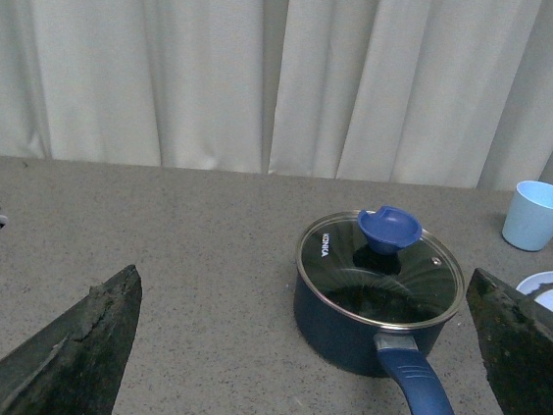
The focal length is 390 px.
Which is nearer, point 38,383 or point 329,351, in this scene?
point 38,383

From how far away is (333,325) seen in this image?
0.362 metres

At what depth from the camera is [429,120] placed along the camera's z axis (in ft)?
2.187

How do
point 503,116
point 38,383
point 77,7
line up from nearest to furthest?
point 38,383, point 77,7, point 503,116

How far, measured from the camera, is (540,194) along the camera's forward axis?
0.599 m

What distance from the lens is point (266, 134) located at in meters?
0.690

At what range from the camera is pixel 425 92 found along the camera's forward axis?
645 mm

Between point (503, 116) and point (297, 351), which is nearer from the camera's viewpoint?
point (297, 351)

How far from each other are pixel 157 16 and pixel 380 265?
1.597ft

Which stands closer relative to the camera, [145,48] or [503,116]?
[145,48]

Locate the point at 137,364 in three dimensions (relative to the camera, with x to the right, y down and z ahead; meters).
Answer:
(-0.136, 0.154, 0.377)

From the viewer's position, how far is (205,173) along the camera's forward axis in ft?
2.329

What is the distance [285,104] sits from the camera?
2.072 ft

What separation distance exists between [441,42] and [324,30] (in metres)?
0.183

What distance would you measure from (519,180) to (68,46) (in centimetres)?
82.1

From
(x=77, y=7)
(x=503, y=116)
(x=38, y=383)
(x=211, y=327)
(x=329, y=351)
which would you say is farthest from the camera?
(x=503, y=116)

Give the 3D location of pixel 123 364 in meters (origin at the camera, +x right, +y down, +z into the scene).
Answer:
(-0.035, 0.036, 0.088)

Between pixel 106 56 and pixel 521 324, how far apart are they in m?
0.672

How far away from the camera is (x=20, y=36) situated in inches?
23.97

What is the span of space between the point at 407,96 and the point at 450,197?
0.205m

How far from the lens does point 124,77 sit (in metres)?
0.629

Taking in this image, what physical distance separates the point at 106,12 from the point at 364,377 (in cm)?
60.1

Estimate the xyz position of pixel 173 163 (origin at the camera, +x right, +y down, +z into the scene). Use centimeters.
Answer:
(-19.3, -8.2, 72.3)
